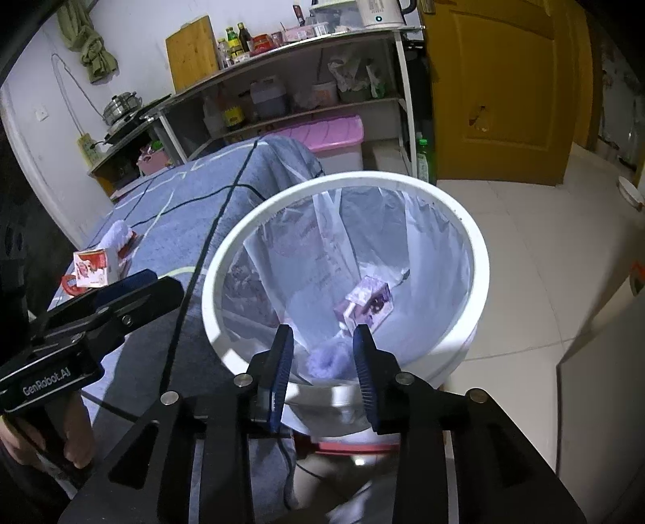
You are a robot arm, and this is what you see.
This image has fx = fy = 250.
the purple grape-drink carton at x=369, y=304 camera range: 0.295 meters
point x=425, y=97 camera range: 0.798 meters
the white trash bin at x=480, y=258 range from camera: 0.153 meters
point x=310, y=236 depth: 0.306 meters
